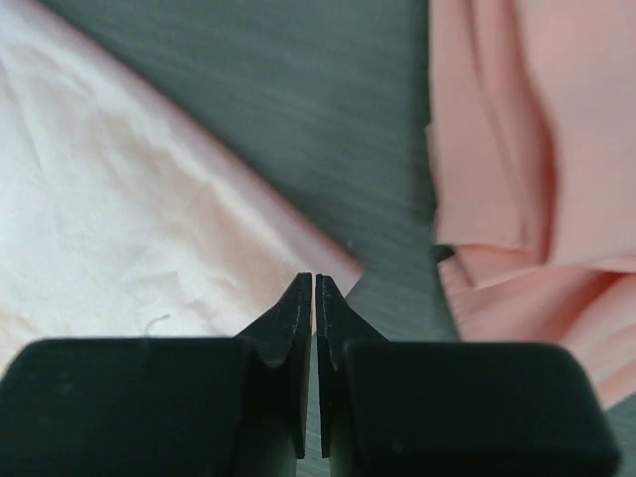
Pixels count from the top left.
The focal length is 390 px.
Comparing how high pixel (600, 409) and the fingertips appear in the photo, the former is lower.
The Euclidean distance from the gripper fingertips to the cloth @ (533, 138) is 11.0 cm.
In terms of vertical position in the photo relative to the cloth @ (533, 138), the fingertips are further down.
